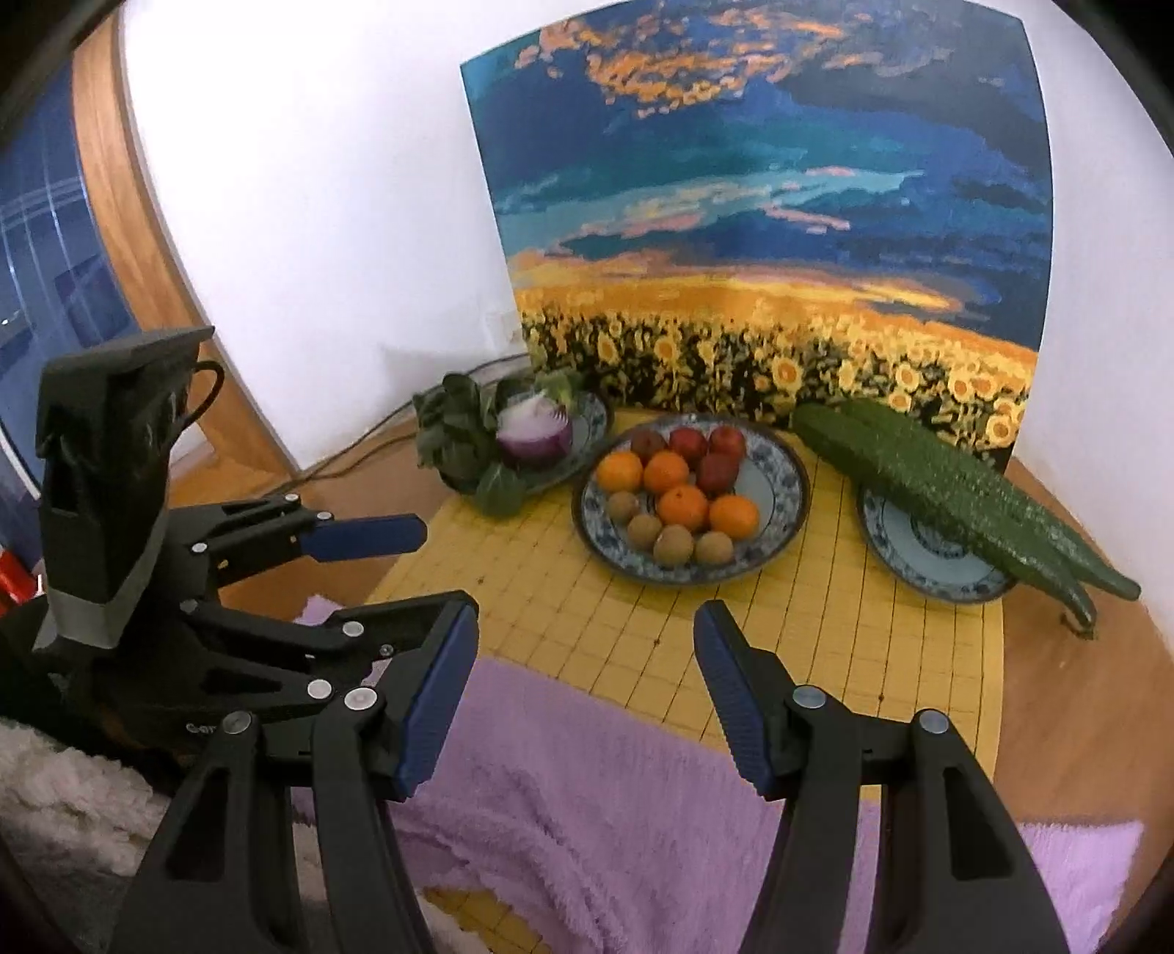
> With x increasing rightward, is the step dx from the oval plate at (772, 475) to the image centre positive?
No
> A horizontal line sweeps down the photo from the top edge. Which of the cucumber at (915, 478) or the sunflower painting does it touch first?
The sunflower painting
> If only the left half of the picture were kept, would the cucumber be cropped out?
Yes
